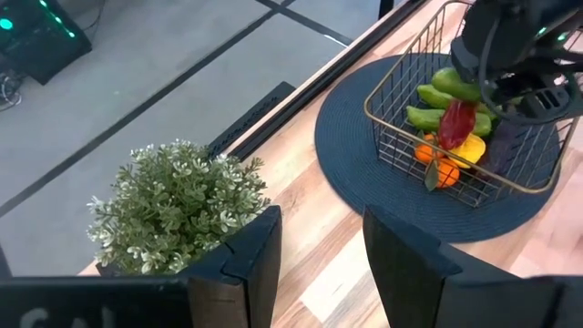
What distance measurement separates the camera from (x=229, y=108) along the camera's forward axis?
1740 mm

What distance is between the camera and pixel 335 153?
500 millimetres

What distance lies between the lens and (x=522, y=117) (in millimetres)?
318

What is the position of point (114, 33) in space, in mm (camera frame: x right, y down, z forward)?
(-1431, -1064, 2321)

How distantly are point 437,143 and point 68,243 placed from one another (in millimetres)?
1734

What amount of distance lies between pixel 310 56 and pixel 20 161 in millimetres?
1906

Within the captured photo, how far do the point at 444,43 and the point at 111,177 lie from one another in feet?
5.580

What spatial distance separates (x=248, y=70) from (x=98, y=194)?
112.1 cm

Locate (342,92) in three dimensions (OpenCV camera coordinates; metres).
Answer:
(0.092, -0.143, 0.565)

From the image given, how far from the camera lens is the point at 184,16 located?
2.297 meters

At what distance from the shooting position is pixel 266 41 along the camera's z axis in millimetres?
2004

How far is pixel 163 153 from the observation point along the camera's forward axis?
0.947ft

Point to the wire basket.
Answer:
[401, 138]

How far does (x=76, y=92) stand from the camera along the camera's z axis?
2038 millimetres

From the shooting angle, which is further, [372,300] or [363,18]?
[363,18]

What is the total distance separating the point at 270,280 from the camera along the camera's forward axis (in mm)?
84

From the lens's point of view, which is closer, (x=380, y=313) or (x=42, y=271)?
(x=380, y=313)

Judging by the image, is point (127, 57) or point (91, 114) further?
point (127, 57)
